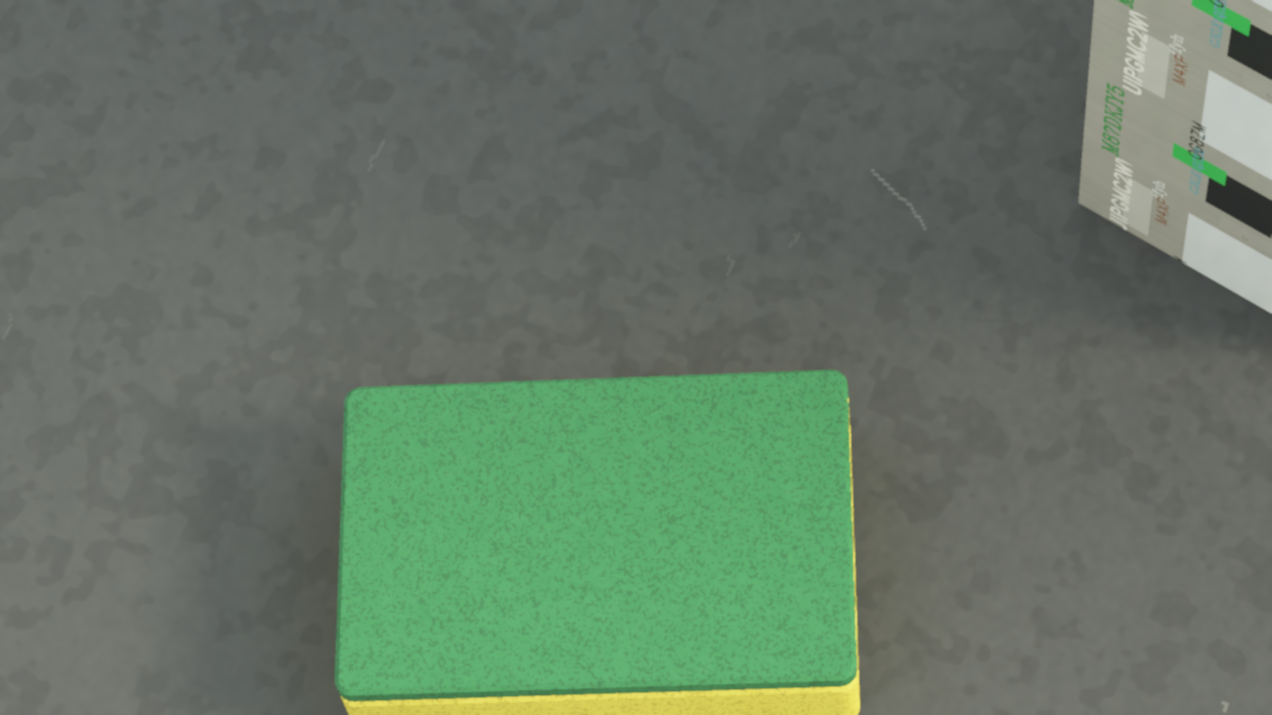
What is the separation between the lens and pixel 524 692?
731 mm

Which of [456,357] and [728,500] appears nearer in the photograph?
[728,500]

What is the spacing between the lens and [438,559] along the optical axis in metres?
0.74

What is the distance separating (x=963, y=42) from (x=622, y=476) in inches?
5.82

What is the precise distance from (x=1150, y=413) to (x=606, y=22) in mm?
163

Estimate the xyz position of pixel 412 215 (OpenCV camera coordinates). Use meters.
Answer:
(-0.052, -0.033, 0.813)

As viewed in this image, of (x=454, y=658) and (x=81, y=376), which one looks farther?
(x=81, y=376)

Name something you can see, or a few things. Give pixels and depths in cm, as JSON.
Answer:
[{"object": "sponge", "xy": [599, 547], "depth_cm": 74.1}]

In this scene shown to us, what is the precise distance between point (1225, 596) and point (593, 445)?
142mm

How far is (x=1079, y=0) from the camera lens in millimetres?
823

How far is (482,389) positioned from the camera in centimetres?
75.9

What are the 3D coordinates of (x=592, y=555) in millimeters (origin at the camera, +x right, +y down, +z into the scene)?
(-9, 42, 740)

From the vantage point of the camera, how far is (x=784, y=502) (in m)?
0.74

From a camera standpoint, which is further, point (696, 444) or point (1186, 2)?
point (696, 444)

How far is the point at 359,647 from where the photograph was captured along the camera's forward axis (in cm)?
73.6

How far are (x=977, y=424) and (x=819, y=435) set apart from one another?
0.05 metres

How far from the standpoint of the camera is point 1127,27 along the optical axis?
719mm

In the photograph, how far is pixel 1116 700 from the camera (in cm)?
74.9
